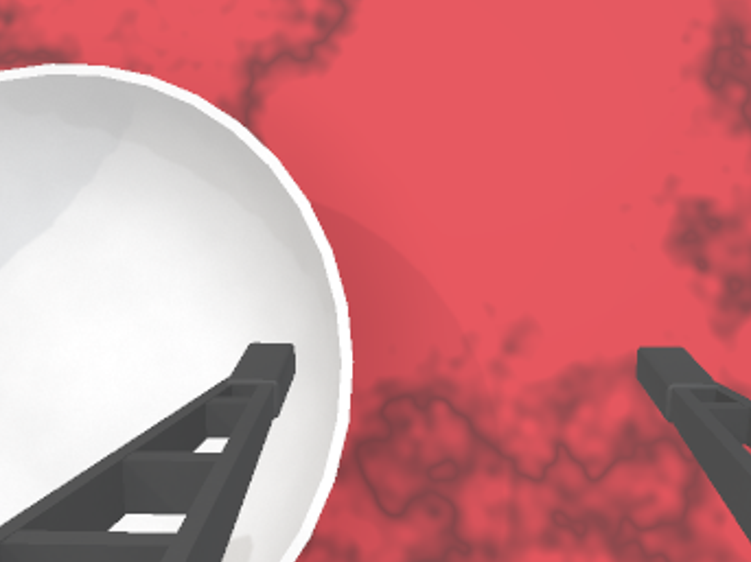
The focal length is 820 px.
**Question:** teleop check: sideways distance from claw to the bowl located at (29, 337)?
A) 128mm left
B) 128mm right
**Answer:** A)

**Question:** Sideways move to line up with the spot at pixel (601, 130), please.
A) 47mm right
B) 47mm left
**Answer:** A)

**Question:** Find the gripper-frame vertical offset from the pointing axis to the spot at pixel (601, 130).
A) 37mm up
B) 37mm down
**Answer:** A)

**Question:** Determine the axial distance between the fingertips and the spot at pixel (601, 130).
A) 176mm
B) 304mm
C) 102mm
D) 59mm
**Answer:** C)

**Question:** Forward gap along the gripper's axis between gripper tips and the bowl located at (29, 337)?
A) 593mm
B) 166mm
C) 314mm
D) 88mm
**Answer:** D)

